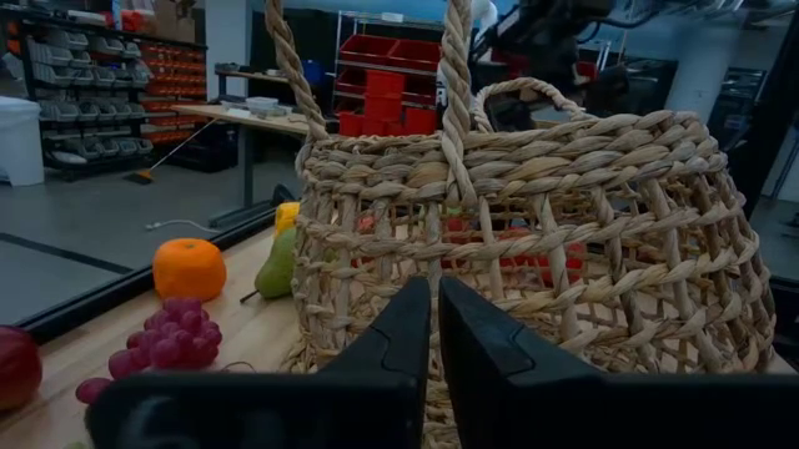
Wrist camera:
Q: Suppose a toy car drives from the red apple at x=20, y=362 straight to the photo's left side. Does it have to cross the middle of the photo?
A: no
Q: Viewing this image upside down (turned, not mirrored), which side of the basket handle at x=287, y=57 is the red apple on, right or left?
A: right
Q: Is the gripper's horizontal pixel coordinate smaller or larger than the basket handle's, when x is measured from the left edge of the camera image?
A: larger
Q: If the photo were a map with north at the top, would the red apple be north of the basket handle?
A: no
